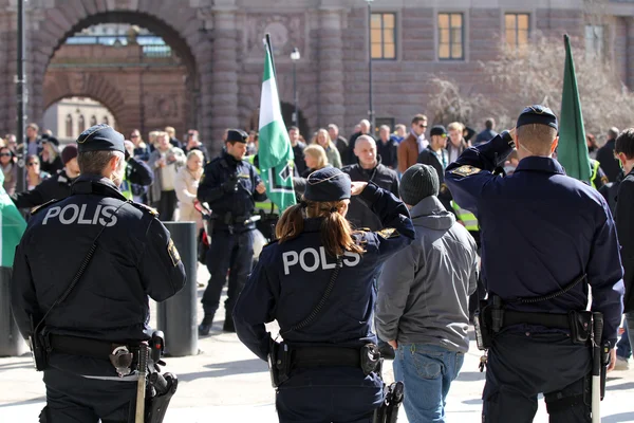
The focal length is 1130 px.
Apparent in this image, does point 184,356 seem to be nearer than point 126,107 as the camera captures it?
Yes

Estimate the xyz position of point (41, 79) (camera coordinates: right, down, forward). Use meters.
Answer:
(-9.36, -4.47, 38.59)

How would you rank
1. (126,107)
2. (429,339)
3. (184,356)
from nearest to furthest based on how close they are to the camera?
(429,339), (184,356), (126,107)

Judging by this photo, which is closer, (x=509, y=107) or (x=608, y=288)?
(x=608, y=288)

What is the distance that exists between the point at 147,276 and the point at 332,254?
2.95 ft

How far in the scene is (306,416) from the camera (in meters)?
5.00

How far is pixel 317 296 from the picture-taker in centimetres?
507

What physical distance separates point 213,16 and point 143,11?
96.2 inches

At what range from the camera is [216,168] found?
37.3 feet

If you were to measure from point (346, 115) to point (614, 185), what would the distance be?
30089 millimetres

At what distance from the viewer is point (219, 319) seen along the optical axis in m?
12.8

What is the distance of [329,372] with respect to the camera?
5000 millimetres

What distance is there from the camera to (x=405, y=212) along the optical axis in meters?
5.70

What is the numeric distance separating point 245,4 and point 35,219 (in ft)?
114

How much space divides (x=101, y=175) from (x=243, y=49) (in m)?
34.5

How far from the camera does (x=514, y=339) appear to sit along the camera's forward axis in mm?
5332

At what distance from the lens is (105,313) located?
519 cm

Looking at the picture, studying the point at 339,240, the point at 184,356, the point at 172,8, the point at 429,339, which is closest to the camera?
the point at 339,240

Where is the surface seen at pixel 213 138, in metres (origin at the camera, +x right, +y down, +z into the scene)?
(-3.57, -2.54, 39.31)

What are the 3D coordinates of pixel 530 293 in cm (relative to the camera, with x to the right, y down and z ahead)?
(101, 39, 535)

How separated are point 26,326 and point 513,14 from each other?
3759 cm

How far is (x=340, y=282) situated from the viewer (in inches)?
200

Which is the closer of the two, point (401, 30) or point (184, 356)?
point (184, 356)
